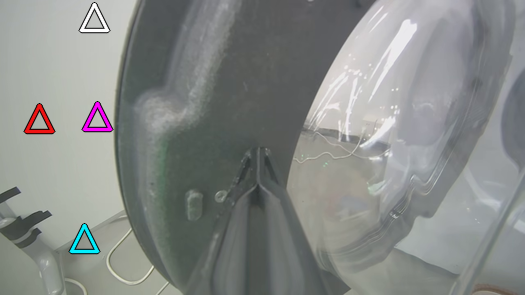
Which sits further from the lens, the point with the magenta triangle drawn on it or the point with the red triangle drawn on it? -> Looking at the point with the red triangle drawn on it and the point with the magenta triangle drawn on it, the one further back is the point with the magenta triangle drawn on it.
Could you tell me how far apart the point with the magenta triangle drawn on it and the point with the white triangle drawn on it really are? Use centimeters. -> The point with the white triangle drawn on it lies at a distance from the point with the magenta triangle drawn on it of about 23.5 centimeters.
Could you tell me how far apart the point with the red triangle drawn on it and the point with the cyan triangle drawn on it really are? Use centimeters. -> Taking depth into account, the point with the red triangle drawn on it and the point with the cyan triangle drawn on it are 41.6 centimeters apart.
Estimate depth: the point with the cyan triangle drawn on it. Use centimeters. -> The point with the cyan triangle drawn on it appears at a camera distance of 61.6 centimeters.
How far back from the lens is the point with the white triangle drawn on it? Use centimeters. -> The camera sees the point with the white triangle drawn on it at a depth of 43.1 centimeters.
